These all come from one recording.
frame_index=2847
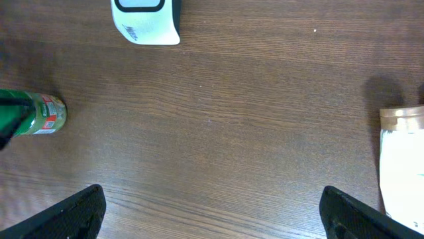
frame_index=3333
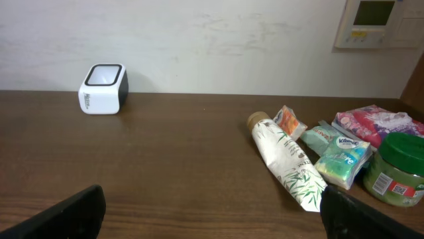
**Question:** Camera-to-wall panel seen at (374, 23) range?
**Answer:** Around 0.537 metres

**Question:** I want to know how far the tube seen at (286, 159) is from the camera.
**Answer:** Around 0.335 metres

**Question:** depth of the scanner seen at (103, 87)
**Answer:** Around 0.487 metres

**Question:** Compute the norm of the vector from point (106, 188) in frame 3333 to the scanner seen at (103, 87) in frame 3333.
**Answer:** Around 0.260 metres

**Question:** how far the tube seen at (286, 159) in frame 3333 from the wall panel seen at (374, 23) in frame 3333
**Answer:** Around 0.470 metres

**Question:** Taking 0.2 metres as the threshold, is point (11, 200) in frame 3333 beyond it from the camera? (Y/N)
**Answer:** Y

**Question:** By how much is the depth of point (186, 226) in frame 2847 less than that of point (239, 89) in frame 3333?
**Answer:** 0.290 metres

